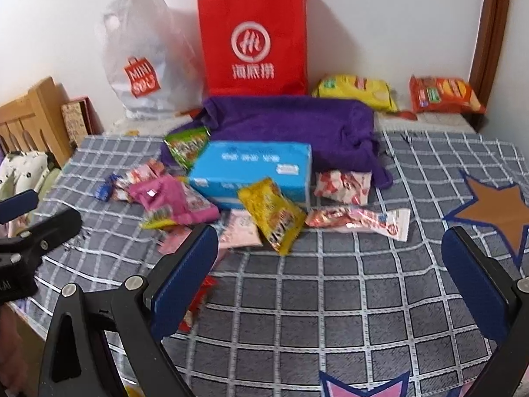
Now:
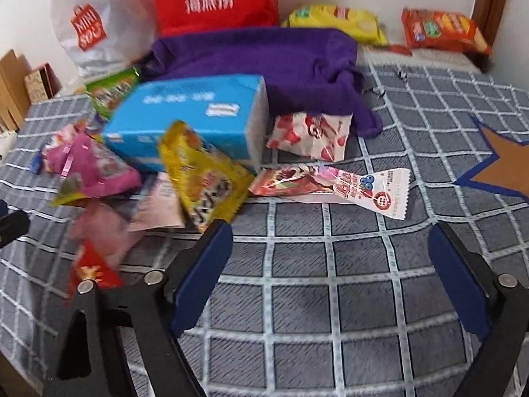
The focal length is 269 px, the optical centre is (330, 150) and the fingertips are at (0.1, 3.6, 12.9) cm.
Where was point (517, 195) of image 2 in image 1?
[489, 226]
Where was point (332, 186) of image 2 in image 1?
[360, 220]
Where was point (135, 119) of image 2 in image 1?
[216, 170]
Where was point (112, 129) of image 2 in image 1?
[197, 175]
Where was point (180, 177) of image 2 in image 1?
[262, 212]
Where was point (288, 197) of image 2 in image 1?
[330, 228]
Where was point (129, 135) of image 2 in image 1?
[214, 181]
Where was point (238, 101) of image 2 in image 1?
[297, 163]
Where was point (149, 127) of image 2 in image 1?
[231, 177]
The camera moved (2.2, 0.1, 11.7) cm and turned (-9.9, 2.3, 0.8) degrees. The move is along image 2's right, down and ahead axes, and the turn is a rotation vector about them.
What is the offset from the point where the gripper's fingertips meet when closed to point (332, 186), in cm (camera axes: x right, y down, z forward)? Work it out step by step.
Same point in image 1: (360, 220)
Lens distortion: too large to triangulate
Estimated depth ≈ 20.2 cm
Right of the camera = (x − centre x) × depth / focal length = (332 − 330) × 20.2 / 269 = 0.2 cm
Down from the camera = (y − centre y) × depth / focal length = (186 − 150) × 20.2 / 269 = 2.7 cm
From the fingertips = (right, down, depth) − fingertips = (0.2, 2.7, 20.2) − (0.1, 3.6, 12.9) = (0.1, -0.9, 7.3) cm
Would closing now pinch that exact spot? no
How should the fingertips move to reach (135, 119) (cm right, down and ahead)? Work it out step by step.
Same point in image 1: (216, 170)
Lens distortion: too large to triangulate
Estimated depth ≈ 19.6 cm
Right of the camera ≈ -17.8 cm
Down from the camera ≈ -2.8 cm
From the fingertips = (right, down, depth) − fingertips = (-17.8, -2.8, 19.6) − (0.1, 3.6, 12.9) = (-17.9, -6.4, 6.7) cm
Would closing now pinch that exact spot? no
